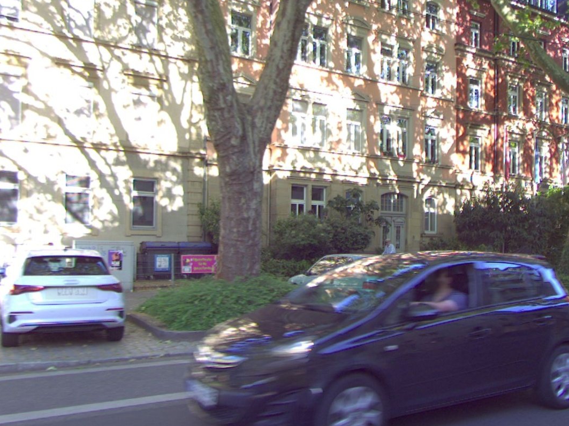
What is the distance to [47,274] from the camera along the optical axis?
296 inches

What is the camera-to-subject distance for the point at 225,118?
31.3ft

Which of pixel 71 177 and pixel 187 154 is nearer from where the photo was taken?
pixel 71 177

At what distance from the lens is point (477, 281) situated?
5.13 meters

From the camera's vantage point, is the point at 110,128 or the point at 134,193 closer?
the point at 110,128

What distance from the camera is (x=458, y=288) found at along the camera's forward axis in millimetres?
5234

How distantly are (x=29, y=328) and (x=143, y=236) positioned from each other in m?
12.9

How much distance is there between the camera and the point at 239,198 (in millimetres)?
10059

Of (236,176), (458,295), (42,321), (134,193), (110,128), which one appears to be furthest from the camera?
(134,193)

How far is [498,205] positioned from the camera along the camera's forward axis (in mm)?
29147

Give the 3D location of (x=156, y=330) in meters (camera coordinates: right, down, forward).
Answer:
(-2.12, 1.86, 8.65)

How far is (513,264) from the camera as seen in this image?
16.0 feet

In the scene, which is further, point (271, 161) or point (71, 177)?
point (271, 161)

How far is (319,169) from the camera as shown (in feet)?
78.6

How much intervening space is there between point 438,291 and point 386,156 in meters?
22.1

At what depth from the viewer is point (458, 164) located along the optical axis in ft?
96.4

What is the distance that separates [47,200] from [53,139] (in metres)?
2.12

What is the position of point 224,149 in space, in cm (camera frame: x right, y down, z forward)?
(-110, -111, 972)

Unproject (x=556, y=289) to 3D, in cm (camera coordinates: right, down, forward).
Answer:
(270, 74, 515)

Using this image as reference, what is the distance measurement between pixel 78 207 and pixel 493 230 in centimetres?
1944

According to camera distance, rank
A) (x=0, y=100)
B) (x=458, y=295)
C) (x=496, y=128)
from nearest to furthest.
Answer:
(x=458, y=295), (x=0, y=100), (x=496, y=128)

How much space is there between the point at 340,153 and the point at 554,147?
658 inches

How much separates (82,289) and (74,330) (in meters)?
1.44
